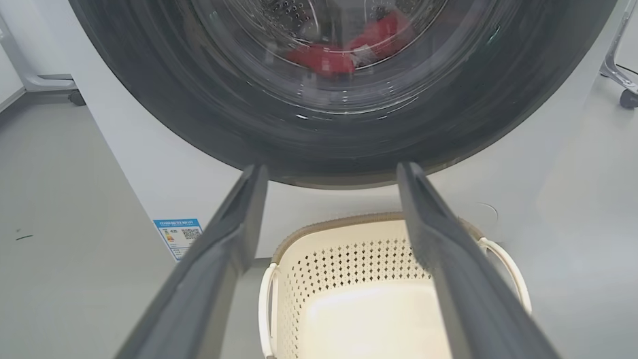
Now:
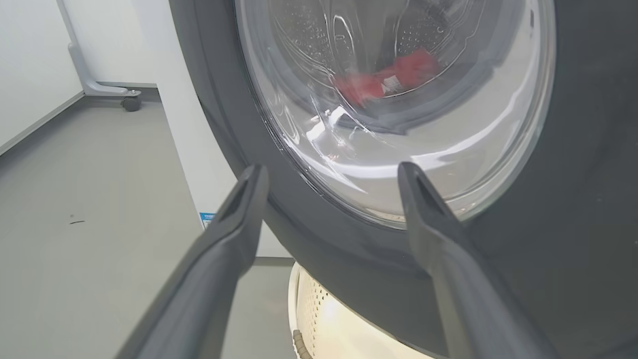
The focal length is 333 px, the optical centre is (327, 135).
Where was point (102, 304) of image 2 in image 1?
[59, 329]
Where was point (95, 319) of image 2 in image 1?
[52, 348]
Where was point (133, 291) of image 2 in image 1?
[94, 310]
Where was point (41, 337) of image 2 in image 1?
out of view
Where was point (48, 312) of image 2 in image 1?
out of view
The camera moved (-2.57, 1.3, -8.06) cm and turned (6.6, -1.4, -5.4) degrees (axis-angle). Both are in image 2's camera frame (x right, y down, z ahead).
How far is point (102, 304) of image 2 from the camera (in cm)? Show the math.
In image 1: (59, 329)
Lens distortion: too large to triangulate
Estimated depth ≈ 43.7 cm
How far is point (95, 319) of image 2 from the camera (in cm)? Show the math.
In image 1: (52, 348)
Lens distortion: too large to triangulate
Estimated depth ≈ 42.1 cm
